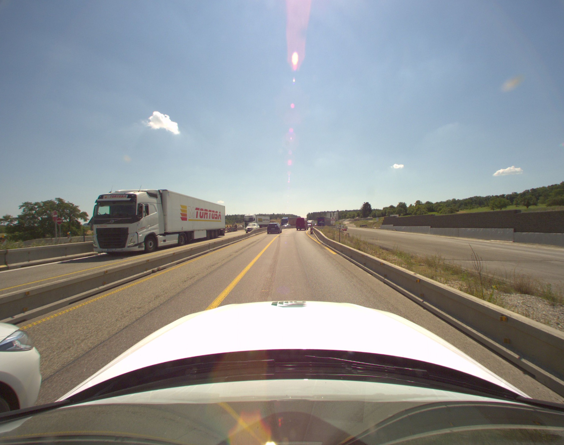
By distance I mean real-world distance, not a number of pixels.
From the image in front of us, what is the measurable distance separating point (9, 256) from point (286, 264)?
11.4 metres

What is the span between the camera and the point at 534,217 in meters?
31.0

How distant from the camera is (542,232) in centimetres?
2981

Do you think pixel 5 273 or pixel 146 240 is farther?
pixel 146 240

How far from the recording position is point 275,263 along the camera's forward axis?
786 centimetres

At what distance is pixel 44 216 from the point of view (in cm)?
5339

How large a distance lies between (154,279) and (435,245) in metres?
31.4

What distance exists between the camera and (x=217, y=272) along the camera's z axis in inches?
258

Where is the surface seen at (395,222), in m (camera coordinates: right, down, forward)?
(37.91, 0.51, 73.13)

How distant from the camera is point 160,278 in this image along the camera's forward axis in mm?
6138

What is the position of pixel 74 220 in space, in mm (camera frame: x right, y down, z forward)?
(-56162, -230, 56157)

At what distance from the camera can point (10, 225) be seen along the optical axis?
47815 mm

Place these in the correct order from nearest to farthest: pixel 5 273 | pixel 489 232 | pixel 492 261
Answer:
pixel 5 273, pixel 492 261, pixel 489 232

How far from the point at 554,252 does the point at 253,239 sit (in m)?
30.3

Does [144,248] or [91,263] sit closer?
[91,263]

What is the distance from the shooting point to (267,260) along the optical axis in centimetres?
855

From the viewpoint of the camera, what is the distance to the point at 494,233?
36884mm

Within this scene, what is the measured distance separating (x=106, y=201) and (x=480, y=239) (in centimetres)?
4984

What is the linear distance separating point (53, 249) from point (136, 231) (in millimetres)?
3400

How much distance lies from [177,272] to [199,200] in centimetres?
1432

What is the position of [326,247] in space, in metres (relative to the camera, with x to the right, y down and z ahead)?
(2.46, 1.59, 12.77)

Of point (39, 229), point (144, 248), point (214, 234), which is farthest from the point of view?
point (39, 229)

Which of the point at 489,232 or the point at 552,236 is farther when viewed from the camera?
the point at 489,232
